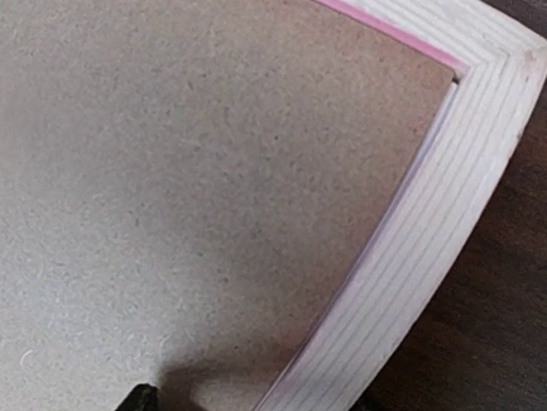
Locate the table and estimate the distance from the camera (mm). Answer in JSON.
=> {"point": [514, 321], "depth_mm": 86}
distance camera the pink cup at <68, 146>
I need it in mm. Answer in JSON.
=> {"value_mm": null}
